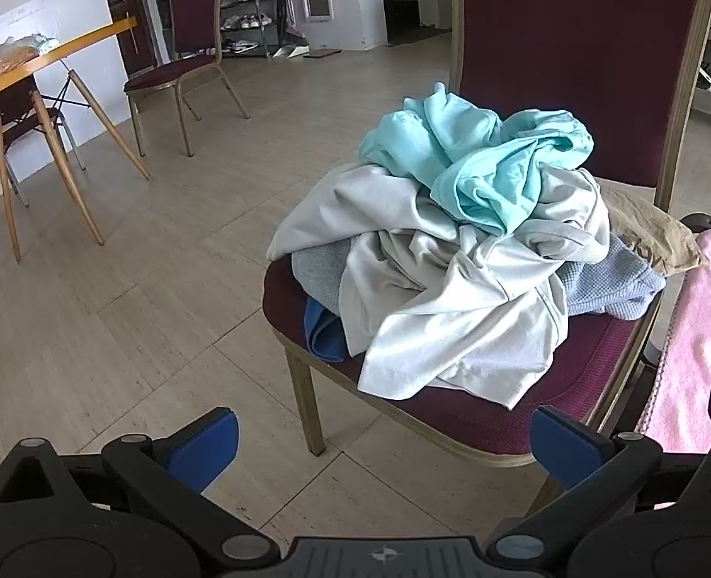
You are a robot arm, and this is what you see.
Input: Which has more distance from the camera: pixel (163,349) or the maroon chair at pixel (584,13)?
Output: That's pixel (163,349).
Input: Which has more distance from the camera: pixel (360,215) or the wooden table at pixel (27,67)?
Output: That's the wooden table at pixel (27,67).
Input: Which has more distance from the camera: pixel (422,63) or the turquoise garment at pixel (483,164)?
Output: That's pixel (422,63).
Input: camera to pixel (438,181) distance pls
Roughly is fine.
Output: Roughly 34cm.
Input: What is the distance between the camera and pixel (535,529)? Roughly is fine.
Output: Looks like 6cm.
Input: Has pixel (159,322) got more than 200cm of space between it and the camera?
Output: no
